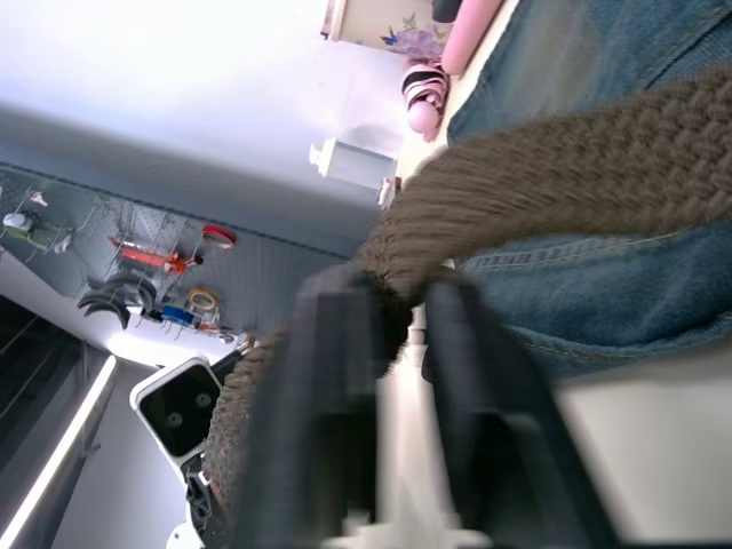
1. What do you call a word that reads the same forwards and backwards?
A palindrome
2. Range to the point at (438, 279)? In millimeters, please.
The point at (438, 279) sits about 87 mm away.
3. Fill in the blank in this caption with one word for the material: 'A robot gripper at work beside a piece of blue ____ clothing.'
Denim
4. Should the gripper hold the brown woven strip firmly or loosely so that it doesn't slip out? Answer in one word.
Firmly
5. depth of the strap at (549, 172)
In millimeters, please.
It's 87 mm away.
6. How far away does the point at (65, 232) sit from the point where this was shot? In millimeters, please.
Close to 1221 mm.
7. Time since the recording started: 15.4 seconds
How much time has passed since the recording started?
15.4 seconds have passed since the recording started.
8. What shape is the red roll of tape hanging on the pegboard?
It is shaped like a ring.
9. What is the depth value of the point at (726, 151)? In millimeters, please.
The depth is 79 mm.
